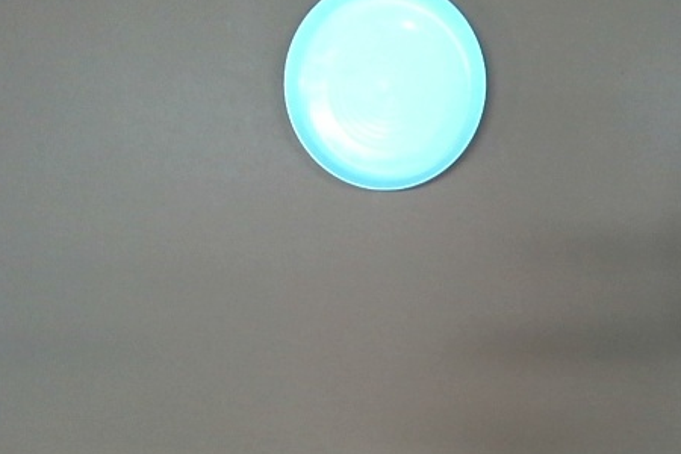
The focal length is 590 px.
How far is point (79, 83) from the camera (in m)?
0.559
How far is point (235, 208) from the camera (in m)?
0.581
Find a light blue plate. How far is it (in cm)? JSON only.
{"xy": [385, 80], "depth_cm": 54.4}
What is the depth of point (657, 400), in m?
0.611
